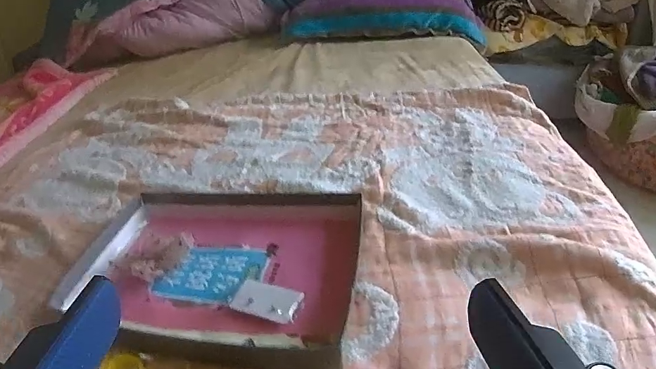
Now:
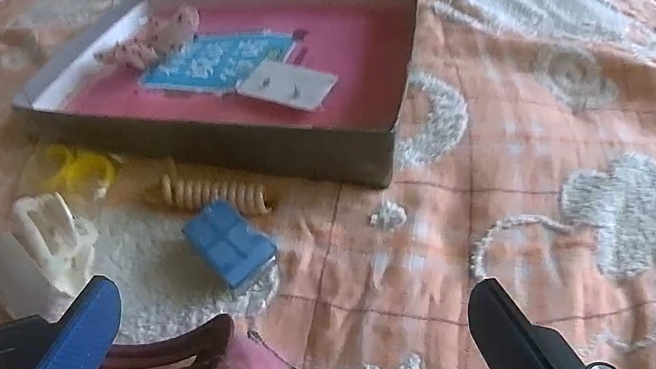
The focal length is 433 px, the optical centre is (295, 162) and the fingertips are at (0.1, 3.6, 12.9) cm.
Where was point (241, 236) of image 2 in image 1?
out of view
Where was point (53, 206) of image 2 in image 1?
out of view
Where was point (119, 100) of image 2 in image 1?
[135, 306]
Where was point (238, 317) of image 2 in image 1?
out of view
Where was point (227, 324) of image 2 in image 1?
out of view
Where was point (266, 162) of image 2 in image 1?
[255, 363]
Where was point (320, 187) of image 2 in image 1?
out of view
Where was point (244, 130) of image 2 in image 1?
[238, 347]
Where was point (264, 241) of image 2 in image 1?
out of view
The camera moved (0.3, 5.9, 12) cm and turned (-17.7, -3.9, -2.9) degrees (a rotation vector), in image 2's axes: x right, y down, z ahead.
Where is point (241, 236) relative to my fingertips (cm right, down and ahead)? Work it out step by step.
Same point in image 1: out of view, so can't triangulate
Depth: about 21.3 cm
Right of the camera = (x - centre x) * depth / focal length = (241 - 295) * 21.3 / 433 = -2.7 cm
Down from the camera = (y - centre y) * depth / focal length = (236 - 162) * 21.3 / 433 = 3.6 cm
Offset = (right, down, depth) - fingertips = (-2.7, 3.6, 21.3) - (0.1, 3.6, 12.9) = (-2.8, 0.0, 8.4) cm
Would the fingertips close on that exact spot? no
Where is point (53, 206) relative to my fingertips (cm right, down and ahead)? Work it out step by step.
Same point in image 1: out of view, so can't triangulate
Depth: about 23.6 cm
Right of the camera: about -14.9 cm
Down from the camera: about 2.7 cm
Offset = (right, down, depth) - fingertips = (-14.9, 2.7, 23.6) - (0.1, 3.6, 12.9) = (-15.0, -0.9, 10.7) cm
Would the fingertips close on that exact spot? no
